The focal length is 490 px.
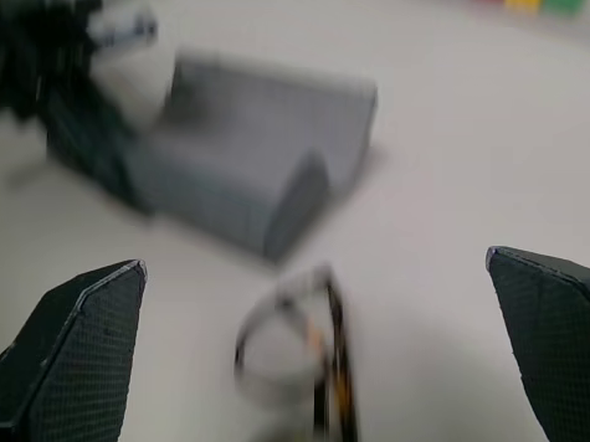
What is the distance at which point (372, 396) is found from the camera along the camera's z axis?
184 mm

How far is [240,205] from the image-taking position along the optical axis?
0.23 meters

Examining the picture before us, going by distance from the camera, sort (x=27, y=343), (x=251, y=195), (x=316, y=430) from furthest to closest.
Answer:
(x=251, y=195) > (x=316, y=430) > (x=27, y=343)

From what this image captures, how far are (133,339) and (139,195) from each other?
175mm

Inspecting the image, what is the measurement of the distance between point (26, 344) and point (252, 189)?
166mm

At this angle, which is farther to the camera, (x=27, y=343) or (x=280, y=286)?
(x=280, y=286)

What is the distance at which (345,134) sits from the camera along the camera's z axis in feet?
0.95

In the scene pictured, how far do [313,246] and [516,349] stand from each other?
0.519 feet

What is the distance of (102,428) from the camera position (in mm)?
73

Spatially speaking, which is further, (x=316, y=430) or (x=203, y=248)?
(x=203, y=248)

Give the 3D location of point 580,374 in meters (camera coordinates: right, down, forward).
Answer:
(0.042, 0.023, 0.073)

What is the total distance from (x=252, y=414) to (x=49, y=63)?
0.20 meters

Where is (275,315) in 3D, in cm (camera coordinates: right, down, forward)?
(-0.9, 4.1, 21.2)

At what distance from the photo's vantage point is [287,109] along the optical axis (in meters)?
0.30

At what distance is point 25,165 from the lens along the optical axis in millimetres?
272

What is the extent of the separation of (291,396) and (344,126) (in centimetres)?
16.5

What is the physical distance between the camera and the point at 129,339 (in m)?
0.09

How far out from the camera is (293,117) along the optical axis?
296 millimetres

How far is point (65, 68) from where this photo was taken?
260 millimetres

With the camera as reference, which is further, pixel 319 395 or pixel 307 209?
pixel 307 209

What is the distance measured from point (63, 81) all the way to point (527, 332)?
0.26 meters

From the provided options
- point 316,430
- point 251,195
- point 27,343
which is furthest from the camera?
point 251,195

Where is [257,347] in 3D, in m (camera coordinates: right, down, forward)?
(-0.015, 0.051, 0.199)
